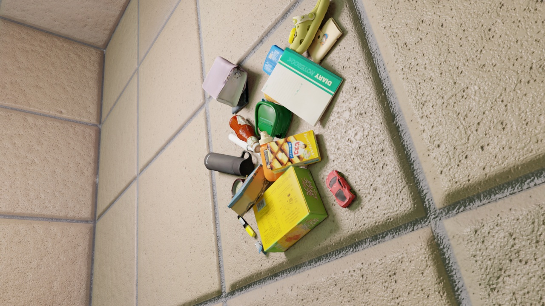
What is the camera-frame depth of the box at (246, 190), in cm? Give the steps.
Opposite edges: (262, 166), (228, 207)
True size across the line of sight: about 15.9 cm
Size in pixels = sqrt((262 - 228)^2 + (207 - 166)^2) = 53 px
Focal length: about 390 px
Distance = focal length * true size / size in pixels = 390 * 15.9 / 53 = 117.0 cm
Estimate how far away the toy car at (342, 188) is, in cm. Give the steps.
Opposite edges: (329, 172), (350, 204)
True size across the line of sight: about 9.5 cm
Size in pixels = sqrt((350 - 329)^2 + (204 - 172)^2) = 38 px
Distance = focal length * true size / size in pixels = 390 * 9.5 / 38 = 97.5 cm
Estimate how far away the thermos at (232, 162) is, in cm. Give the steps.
Opposite edges: (204, 165), (253, 162)
True size across the line of sight: about 17.2 cm
Size in pixels = sqrt((253 - 204)^2 + (165 - 162)^2) = 49 px
Distance = focal length * true size / size in pixels = 390 * 17.2 / 49 = 136.9 cm
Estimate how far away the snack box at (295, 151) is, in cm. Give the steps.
Opposite edges: (264, 160), (317, 144)
True size across the line of sight: about 15.4 cm
Size in pixels = sqrt((317 - 264)^2 + (160 - 144)^2) = 55 px
Distance = focal length * true size / size in pixels = 390 * 15.4 / 55 = 109.2 cm
